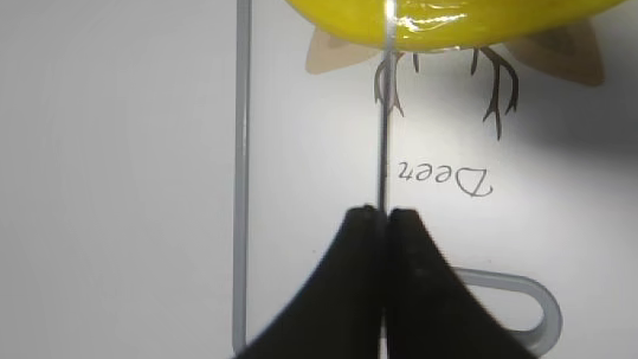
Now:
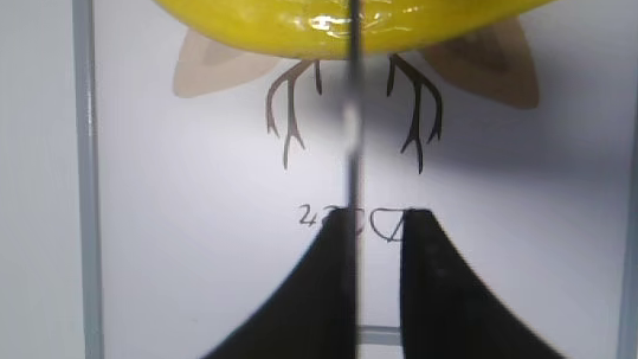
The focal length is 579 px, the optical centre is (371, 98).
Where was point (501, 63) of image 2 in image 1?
[569, 47]
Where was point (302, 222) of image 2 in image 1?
[401, 176]
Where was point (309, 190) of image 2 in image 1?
[406, 150]
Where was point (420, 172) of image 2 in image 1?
[499, 139]
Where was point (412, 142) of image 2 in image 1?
[492, 114]
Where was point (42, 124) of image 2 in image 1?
[211, 94]
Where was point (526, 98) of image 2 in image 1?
[592, 77]
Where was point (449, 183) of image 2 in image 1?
[523, 148]
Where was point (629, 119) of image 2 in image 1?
out of view
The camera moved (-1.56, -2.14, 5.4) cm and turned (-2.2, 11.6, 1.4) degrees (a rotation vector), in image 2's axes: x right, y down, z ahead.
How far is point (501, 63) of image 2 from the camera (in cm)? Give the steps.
Match in image 1: (569, 47)
Lens distortion: small
Corrected for the turn = (569, 47) rotated by (2.2, -11.6, -1.4) degrees = (444, 24)
Shift in x = 444 - 501 = -57 px
Pixels from centre = 444 - 371 = 73 px
Depth = (focal length · move right - pixels from centre · move ahead) / shift = (579 · (-1.56) - 73 · 5.4) / (-57) = (-903.24 - 394.2) / (-57) = -1297.44 / (-57) = 22.8 cm
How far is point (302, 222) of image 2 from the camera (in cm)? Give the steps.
Match in image 1: (401, 176)
Lens distortion: small
Corrected for the turn = (401, 176) rotated by (2.2, -11.6, -1.4) degrees = (285, 155)
Shift in y = 155 - 222 = -67 px
Pixels from centre = 155 - 98 = 57 px
Depth = (focal length · move down - pixels from centre · move ahead) / shift = (579 · (-2.14) - 57 · 5.4) / (-67) = (-1239.06 - 307.8) / (-67) = -1546.86 / (-67) = 23.1 cm
